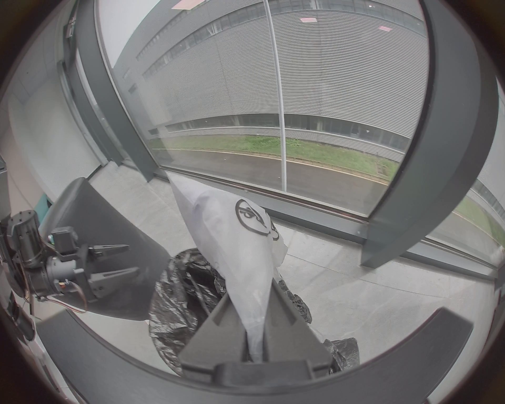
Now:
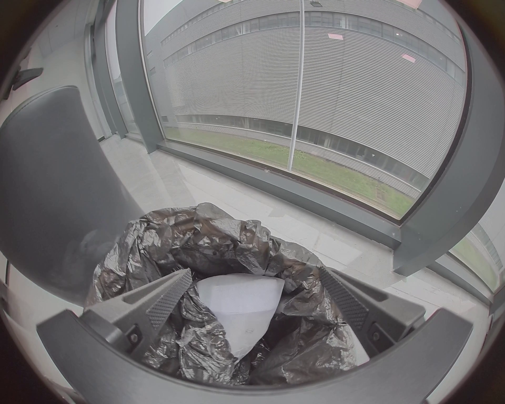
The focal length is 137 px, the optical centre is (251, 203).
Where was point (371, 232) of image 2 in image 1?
[338, 232]
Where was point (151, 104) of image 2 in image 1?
[139, 139]
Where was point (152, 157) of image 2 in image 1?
[151, 185]
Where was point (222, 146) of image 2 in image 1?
[208, 171]
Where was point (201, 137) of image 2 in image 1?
[189, 165]
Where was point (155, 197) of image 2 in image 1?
[163, 225]
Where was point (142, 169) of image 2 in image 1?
[146, 199]
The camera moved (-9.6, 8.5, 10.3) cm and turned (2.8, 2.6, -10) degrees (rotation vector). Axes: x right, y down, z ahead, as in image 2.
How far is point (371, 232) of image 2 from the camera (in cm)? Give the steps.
Same point in image 1: (338, 232)
Lens distortion: too large to triangulate
Depth by eye ≈ 31.2 cm
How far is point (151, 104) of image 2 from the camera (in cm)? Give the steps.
Same point in image 1: (139, 139)
Lens distortion: too large to triangulate
Depth by eye ≈ 65.0 cm
